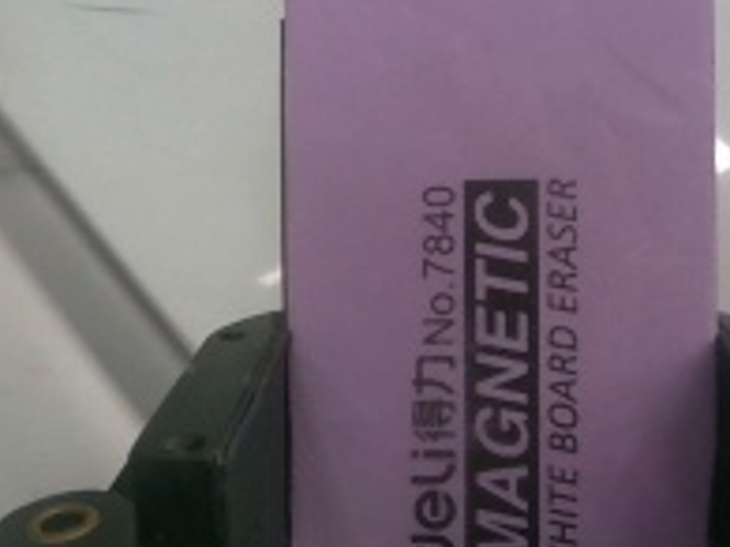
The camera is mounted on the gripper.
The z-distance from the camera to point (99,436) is 20.8 cm.
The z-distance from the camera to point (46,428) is 20.5 cm.
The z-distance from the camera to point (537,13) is 8.8 cm.
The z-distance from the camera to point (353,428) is 9.1 cm.
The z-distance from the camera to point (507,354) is 8.8 cm.
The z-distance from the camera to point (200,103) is 21.1 cm.
